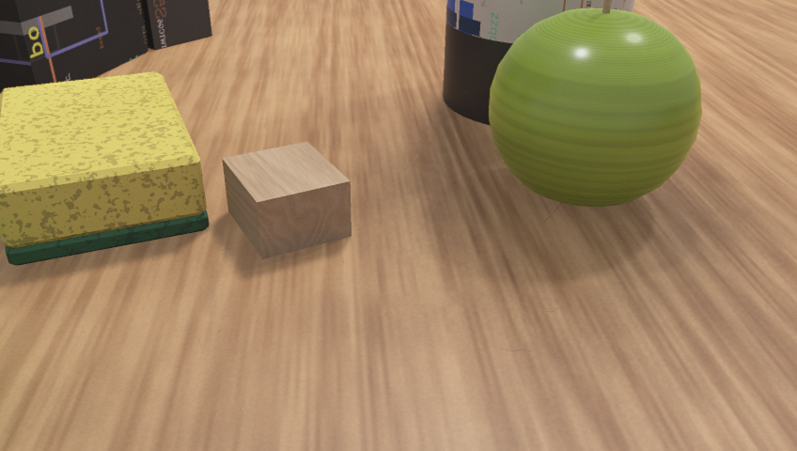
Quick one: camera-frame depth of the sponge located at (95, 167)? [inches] 9.2
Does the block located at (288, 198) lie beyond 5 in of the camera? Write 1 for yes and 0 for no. 1
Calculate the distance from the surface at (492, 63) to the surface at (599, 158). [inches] 4.2
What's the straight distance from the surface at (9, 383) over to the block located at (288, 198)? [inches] 3.7
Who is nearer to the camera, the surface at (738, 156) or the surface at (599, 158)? surface at (599, 158)
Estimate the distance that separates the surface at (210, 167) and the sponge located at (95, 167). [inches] 2.7
